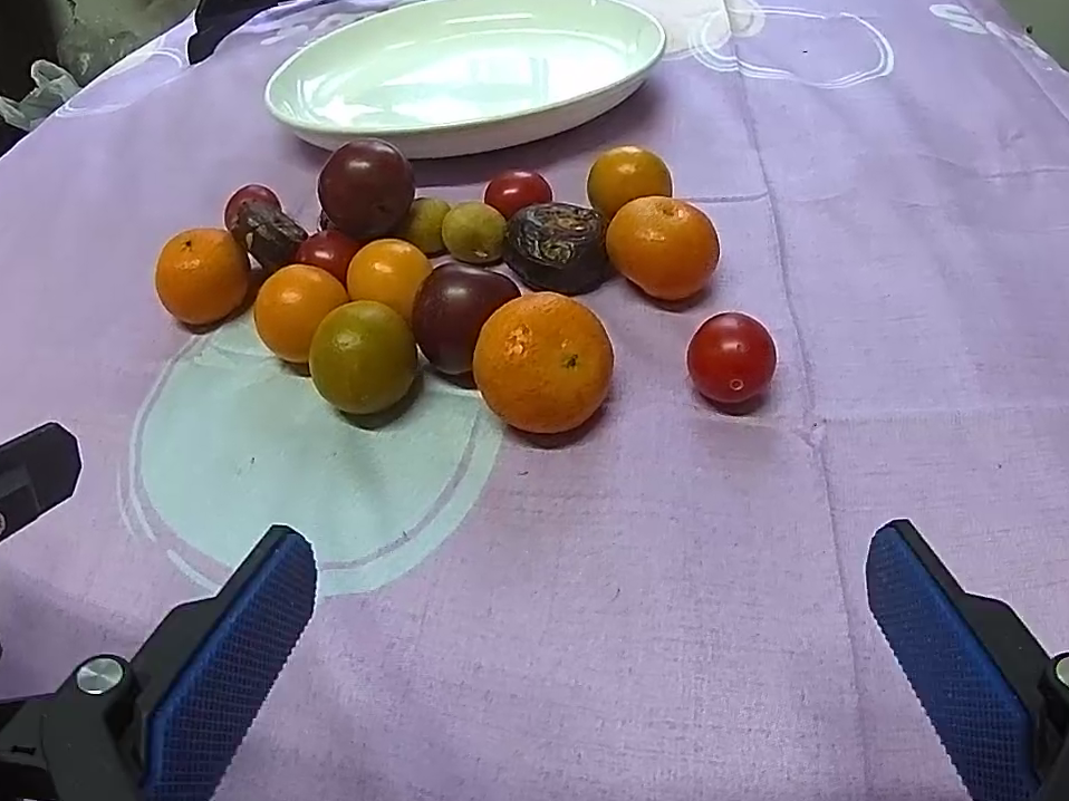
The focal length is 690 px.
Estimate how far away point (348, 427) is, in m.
0.23
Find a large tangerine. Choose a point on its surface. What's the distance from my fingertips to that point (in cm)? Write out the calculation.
Where the fingertips would meet: at (599, 525), depth ≈ 12.9 cm
Large tangerine: at (543, 362), depth ≈ 20.7 cm
Forward = object depth - fingertip depth = 20.7 - 12.9 = 7.8 cm
Right of the fingertips ≈ -1.6 cm
Down from the fingertips ≈ -2.9 cm
Straight-line distance = √(forward² + right² + down²) = √(7.8² + (-1.6)² + (-2.9)²) = 8.5 cm
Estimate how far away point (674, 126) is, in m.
0.38
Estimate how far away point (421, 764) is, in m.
0.15
